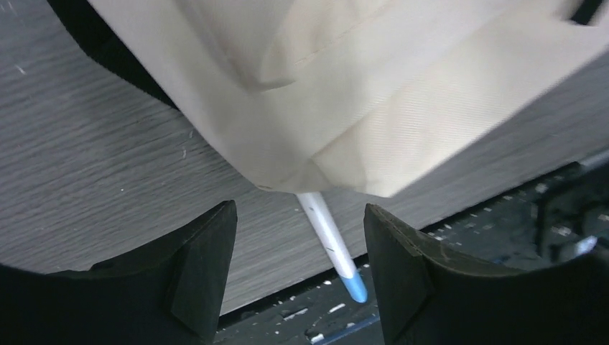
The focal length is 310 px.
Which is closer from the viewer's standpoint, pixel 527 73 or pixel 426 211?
pixel 527 73

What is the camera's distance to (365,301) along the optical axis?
0.801 ft

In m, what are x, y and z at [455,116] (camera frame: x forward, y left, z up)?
(0.159, -0.078, 0.029)

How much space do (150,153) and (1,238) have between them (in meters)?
0.084

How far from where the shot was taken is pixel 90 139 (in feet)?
0.471

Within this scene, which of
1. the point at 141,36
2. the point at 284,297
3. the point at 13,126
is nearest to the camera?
the point at 141,36

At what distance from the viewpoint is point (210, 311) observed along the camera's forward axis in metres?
0.109

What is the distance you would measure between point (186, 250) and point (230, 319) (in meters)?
0.152

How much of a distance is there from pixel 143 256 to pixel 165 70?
0.065 metres

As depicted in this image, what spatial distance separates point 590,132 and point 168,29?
0.296 metres

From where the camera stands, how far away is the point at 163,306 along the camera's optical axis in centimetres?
7.4

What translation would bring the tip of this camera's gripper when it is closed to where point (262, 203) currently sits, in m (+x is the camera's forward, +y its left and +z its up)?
(0.034, 0.022, 0.000)

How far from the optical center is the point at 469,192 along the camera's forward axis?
0.744ft

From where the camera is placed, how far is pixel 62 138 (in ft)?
0.459

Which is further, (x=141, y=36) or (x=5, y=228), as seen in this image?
(x=5, y=228)

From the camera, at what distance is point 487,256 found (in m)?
0.263

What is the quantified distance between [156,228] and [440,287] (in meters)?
0.153

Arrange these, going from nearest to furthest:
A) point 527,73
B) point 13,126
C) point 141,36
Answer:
1. point 141,36
2. point 13,126
3. point 527,73

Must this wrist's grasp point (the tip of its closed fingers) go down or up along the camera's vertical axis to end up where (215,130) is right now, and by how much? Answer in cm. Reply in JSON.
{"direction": "up", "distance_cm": 3.5}

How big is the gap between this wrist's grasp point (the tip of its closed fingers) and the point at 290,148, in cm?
3.4

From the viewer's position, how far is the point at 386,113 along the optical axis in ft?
0.473

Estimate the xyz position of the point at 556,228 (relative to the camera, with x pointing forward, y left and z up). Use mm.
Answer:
(258, -212, -46)

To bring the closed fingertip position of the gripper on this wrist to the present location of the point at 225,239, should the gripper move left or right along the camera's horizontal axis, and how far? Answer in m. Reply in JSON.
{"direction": "left", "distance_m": 0.030}

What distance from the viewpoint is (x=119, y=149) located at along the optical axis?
149mm

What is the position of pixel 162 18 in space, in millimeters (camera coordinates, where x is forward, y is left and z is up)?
(101, 47, 51)

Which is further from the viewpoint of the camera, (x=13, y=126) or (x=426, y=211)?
(x=426, y=211)
